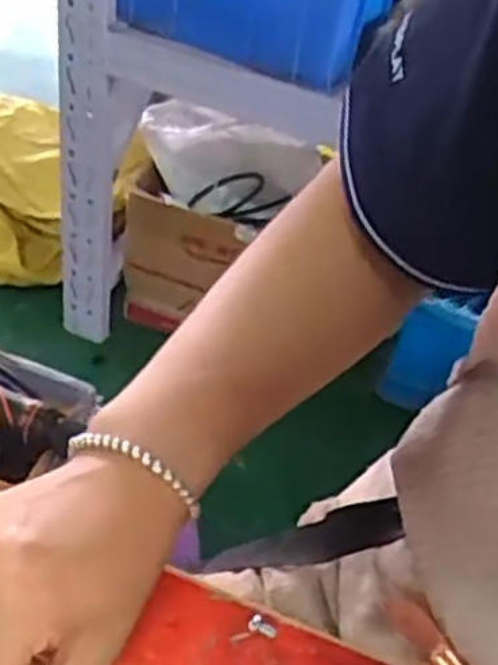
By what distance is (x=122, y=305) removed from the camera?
169.7 centimetres

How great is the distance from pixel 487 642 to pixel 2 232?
1507 mm

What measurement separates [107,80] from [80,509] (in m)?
1.11

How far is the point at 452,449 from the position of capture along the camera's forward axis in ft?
1.30

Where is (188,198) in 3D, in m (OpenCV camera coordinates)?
(-0.112, -0.240, 1.634)

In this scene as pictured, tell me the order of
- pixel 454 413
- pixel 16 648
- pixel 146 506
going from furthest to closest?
pixel 454 413 > pixel 146 506 > pixel 16 648

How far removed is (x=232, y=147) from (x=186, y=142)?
83 millimetres

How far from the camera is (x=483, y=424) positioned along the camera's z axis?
391mm

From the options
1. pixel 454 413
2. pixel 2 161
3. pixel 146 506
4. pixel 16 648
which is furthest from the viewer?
pixel 2 161

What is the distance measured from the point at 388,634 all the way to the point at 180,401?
0.15 meters

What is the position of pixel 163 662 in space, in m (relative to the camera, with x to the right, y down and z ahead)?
(-0.034, 0.132, 0.344)

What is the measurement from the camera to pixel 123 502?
0.31 meters

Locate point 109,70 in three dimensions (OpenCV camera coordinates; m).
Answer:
(-0.202, -0.375, 1.307)

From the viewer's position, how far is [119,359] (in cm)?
164.5

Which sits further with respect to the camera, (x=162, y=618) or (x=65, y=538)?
(x=162, y=618)

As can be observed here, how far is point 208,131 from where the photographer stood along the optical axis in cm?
153.7

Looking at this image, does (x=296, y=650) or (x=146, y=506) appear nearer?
(x=146, y=506)

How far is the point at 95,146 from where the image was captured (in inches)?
54.92

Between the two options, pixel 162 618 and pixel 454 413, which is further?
pixel 454 413

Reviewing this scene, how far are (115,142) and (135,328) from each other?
0.42m

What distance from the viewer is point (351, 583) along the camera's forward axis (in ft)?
1.47

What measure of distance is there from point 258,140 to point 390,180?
4.116 feet

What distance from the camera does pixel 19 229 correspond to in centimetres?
169.8
